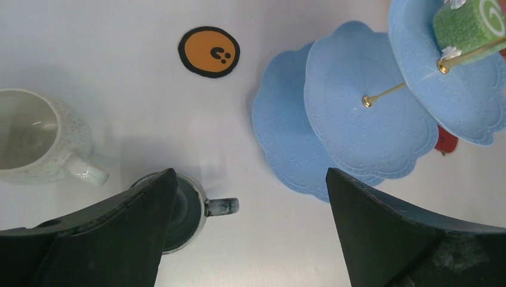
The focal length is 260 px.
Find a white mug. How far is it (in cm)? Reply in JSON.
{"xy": [45, 131], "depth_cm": 29.6}
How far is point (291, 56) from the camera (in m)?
0.405
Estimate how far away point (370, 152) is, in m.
0.313
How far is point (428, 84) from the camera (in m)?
0.220
